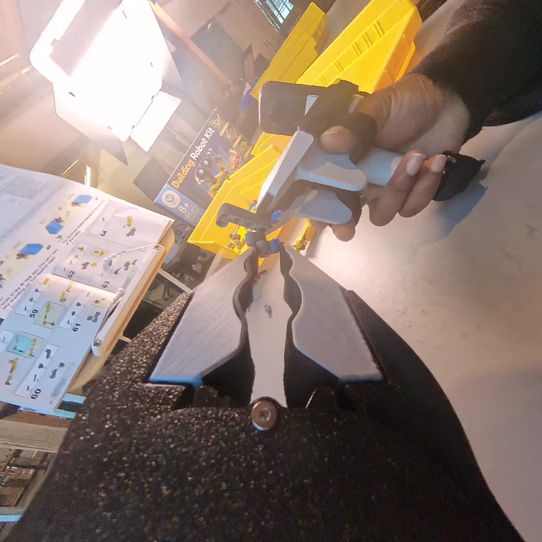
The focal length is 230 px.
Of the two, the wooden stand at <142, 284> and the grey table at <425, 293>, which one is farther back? wooden stand
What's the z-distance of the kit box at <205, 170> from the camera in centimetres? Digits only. 65.6
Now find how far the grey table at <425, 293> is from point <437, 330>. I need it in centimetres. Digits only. 3.2
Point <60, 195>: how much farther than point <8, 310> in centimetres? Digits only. 11.2
